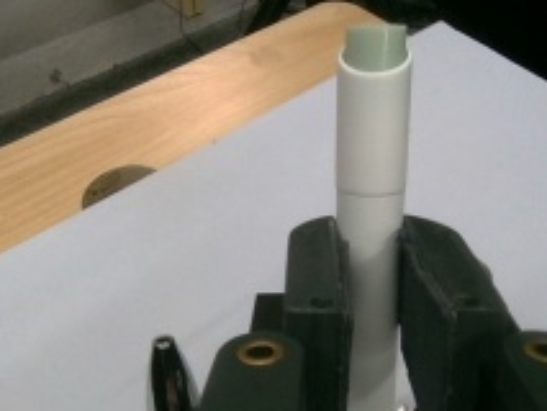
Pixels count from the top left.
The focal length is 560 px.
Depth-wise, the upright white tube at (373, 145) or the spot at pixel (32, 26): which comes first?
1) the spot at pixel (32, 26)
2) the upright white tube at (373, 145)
2

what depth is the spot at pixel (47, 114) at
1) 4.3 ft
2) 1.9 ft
1

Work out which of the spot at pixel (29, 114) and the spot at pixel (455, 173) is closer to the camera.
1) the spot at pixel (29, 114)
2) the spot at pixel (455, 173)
2

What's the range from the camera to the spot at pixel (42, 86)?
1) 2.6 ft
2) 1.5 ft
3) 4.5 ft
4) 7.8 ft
3

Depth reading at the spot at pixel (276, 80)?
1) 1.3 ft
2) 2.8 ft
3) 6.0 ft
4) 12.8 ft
1

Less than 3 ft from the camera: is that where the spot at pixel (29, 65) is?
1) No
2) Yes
1

